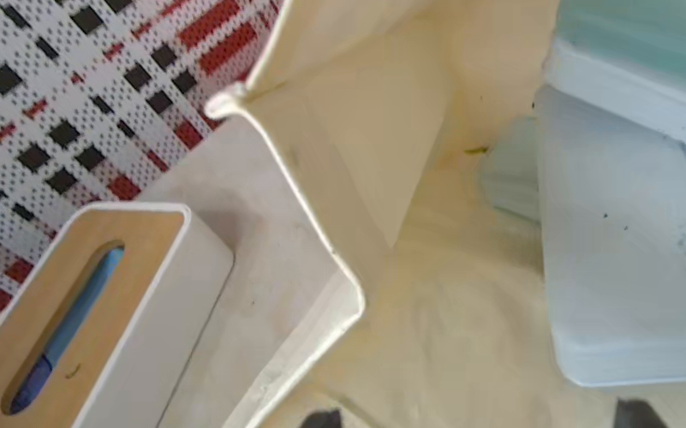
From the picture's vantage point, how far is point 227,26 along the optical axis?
0.651m

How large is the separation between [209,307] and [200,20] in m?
0.295

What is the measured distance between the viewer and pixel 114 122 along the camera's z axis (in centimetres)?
64.0

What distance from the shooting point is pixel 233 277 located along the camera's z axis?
50.5 centimetres

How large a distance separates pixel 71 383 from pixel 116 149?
282mm

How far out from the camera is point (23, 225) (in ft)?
2.126

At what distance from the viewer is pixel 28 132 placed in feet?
1.987

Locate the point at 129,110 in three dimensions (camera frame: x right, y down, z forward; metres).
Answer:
(-0.208, -0.103, 0.642)

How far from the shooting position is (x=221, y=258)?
500 mm

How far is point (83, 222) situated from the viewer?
1.741 feet

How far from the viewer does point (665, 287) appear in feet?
0.749

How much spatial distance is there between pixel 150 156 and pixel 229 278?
233 mm

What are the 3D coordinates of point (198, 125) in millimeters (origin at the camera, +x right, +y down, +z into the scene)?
(-153, -97, 688)

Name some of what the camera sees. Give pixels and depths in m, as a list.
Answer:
- white pencil case (630, 245): 0.243 m
- wood-topped tissue box (72, 341): 0.457 m
